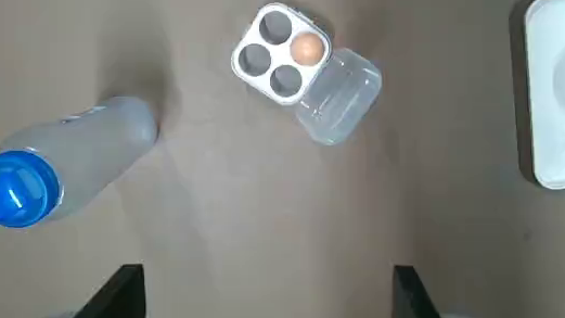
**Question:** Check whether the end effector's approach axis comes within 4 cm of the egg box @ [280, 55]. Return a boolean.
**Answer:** False

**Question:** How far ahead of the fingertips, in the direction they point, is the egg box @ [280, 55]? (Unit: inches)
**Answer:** 14.8

